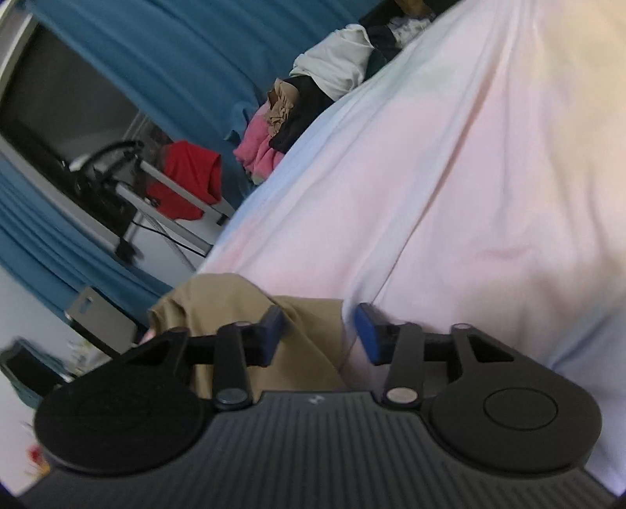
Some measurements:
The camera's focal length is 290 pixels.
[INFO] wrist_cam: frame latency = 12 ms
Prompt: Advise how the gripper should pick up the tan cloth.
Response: Pinch a raised fold gently

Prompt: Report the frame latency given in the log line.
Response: 12 ms

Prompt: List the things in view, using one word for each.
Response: gripper, cloth, bedding, curtains, window, clothes

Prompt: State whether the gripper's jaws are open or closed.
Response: Open

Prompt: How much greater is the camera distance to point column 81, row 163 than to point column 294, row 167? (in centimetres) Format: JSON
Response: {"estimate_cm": 40.9}

